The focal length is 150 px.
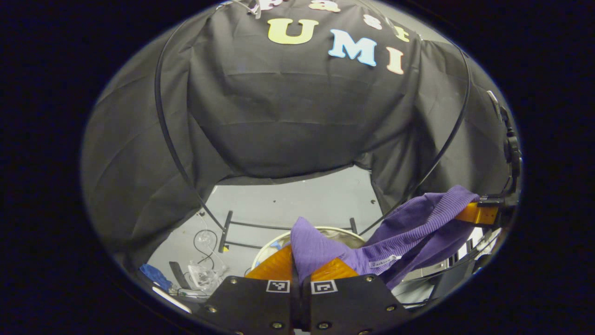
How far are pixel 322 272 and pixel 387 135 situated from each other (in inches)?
52.72

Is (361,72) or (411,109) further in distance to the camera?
(411,109)

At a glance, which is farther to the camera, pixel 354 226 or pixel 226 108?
pixel 354 226

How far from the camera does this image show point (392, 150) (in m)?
1.153

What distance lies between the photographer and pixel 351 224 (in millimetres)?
903

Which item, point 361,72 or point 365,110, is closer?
point 361,72

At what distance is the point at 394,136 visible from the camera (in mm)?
1084

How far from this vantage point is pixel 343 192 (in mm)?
1141

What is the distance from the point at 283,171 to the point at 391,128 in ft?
3.332

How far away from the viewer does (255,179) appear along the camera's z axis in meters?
1.099

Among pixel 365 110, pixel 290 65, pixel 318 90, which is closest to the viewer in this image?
pixel 290 65

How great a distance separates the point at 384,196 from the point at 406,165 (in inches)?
14.63

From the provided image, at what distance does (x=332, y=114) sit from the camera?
92.2cm

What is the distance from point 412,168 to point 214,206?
149.6 centimetres

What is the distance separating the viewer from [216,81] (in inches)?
24.43

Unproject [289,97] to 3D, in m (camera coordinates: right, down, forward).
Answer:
(-0.056, -0.496, 0.800)

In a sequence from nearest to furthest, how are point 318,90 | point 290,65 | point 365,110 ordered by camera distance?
point 290,65, point 318,90, point 365,110

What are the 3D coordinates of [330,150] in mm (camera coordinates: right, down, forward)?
(249, -175, 1117)

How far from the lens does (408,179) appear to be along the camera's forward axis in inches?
37.46

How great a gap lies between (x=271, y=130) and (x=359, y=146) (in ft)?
2.409

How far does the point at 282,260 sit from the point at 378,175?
4.747 ft

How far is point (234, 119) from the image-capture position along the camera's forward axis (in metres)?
0.812

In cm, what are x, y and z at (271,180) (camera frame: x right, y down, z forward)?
(-21.0, 9.0, 112.0)
